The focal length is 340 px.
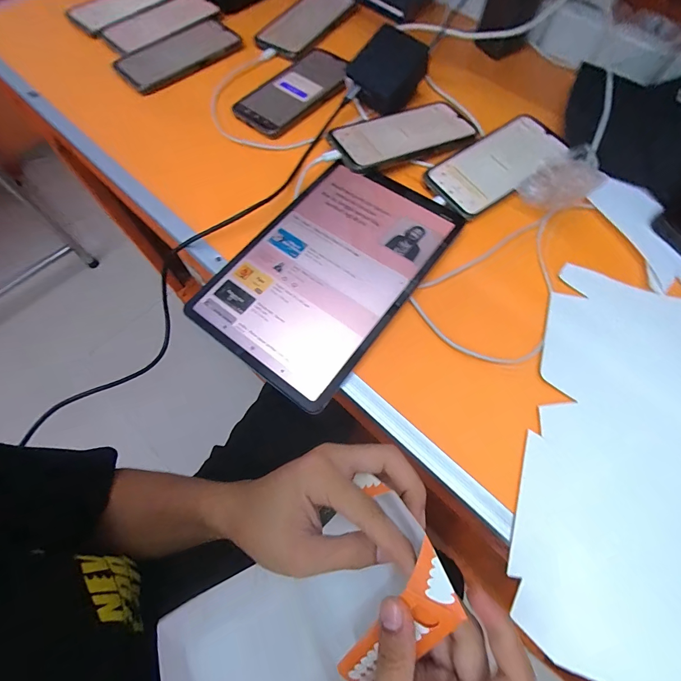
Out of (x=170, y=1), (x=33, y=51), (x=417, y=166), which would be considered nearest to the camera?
(x=417, y=166)

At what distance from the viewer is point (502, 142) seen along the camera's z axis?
40.0 cm

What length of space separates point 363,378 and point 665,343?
0.282 metres

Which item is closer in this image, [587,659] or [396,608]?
[396,608]

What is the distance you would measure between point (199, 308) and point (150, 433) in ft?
1.499

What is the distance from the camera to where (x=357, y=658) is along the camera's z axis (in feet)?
0.712

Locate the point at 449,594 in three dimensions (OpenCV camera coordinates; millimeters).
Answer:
(60, 139, 187)

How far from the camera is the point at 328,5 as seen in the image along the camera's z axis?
1.819ft

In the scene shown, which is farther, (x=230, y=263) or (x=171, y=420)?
(x=171, y=420)

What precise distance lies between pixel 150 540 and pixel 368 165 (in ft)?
1.399

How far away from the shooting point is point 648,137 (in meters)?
0.411

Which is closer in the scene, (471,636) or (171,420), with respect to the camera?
(471,636)

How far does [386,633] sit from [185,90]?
1021 millimetres

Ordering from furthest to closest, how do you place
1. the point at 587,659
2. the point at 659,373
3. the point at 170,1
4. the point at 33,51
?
1. the point at 33,51
2. the point at 170,1
3. the point at 659,373
4. the point at 587,659

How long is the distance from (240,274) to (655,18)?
639mm

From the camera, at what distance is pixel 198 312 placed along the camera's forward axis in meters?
0.325

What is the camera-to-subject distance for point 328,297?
1.058ft

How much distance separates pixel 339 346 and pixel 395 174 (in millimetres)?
220

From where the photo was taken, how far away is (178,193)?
54.39 inches

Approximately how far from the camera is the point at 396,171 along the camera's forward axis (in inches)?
15.24

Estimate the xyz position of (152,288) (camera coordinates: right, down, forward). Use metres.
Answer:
(-0.822, -0.229, 1.494)

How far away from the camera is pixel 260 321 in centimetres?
31.7

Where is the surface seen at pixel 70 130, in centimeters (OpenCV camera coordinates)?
(-35.4, -27.5, 44.9)
